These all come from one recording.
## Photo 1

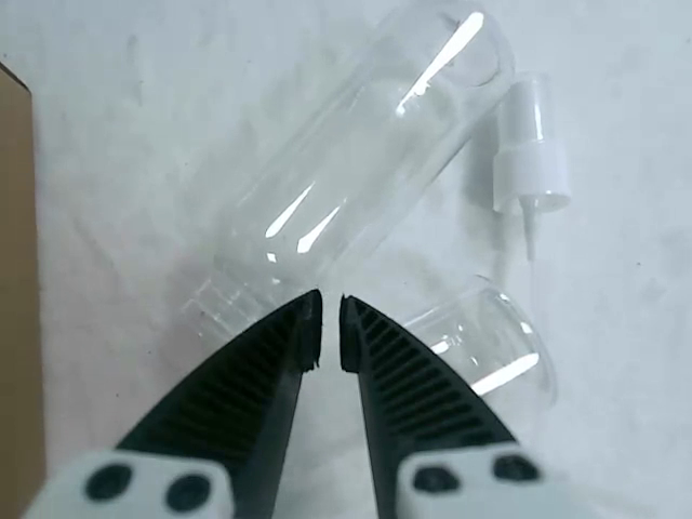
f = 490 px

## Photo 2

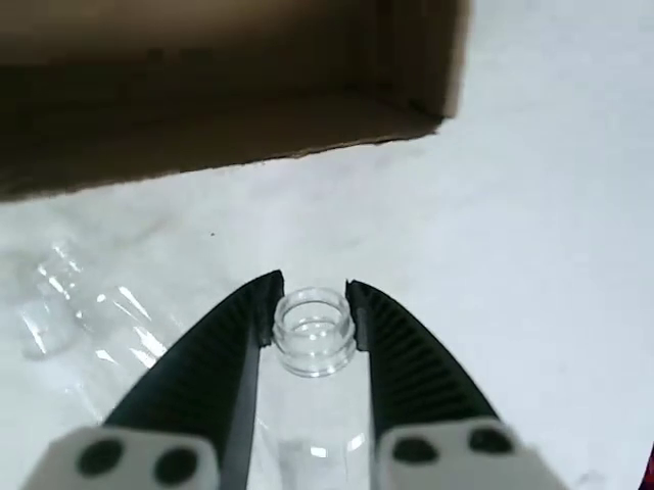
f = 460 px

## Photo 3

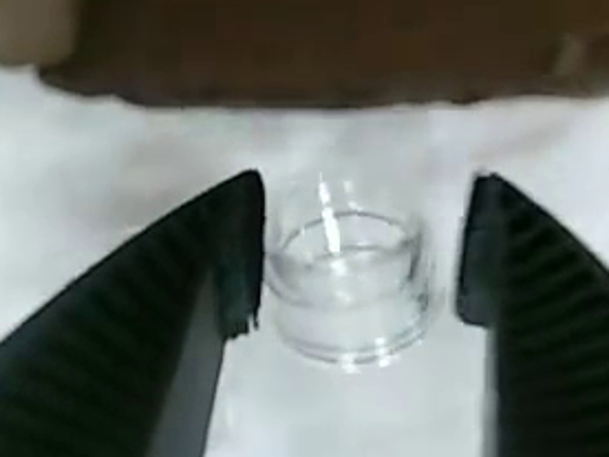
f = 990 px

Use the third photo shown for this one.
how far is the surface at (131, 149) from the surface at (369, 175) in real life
~31 millimetres

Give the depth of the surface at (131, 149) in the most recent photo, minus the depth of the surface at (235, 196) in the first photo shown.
-41 millimetres

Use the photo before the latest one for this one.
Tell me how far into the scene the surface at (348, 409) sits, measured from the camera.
~235 millimetres

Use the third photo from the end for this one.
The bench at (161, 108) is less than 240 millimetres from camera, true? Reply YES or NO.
YES

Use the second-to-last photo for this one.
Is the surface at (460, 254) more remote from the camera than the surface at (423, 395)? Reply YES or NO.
YES

